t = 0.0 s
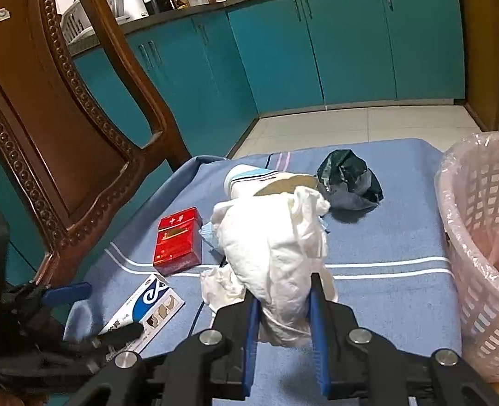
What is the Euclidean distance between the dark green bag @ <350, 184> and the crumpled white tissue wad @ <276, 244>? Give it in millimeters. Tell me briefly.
About 192 mm.
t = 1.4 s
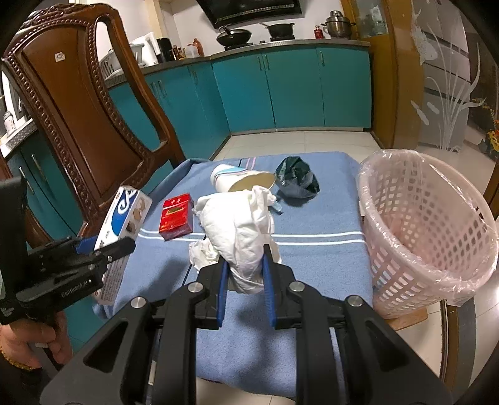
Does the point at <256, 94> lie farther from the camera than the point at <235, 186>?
Yep
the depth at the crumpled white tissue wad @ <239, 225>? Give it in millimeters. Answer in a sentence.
The camera is 106 mm from the crumpled white tissue wad @ <239, 225>.
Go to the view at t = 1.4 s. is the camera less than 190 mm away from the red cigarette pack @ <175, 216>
Nope
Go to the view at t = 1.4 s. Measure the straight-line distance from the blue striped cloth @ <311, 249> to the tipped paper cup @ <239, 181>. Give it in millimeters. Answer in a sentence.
That's roughly 132 mm.
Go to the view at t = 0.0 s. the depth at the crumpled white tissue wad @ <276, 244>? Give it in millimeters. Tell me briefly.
About 105 mm.
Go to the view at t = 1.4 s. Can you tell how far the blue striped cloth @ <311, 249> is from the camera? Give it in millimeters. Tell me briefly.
Roughly 232 mm from the viewpoint.
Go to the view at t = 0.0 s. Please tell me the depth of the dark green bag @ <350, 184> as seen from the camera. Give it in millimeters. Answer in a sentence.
It's 271 mm away.
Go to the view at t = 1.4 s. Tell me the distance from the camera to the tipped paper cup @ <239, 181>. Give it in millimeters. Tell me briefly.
Looks like 258 mm.
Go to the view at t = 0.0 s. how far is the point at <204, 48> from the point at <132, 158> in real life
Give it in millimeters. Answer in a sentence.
They're about 1030 mm apart.
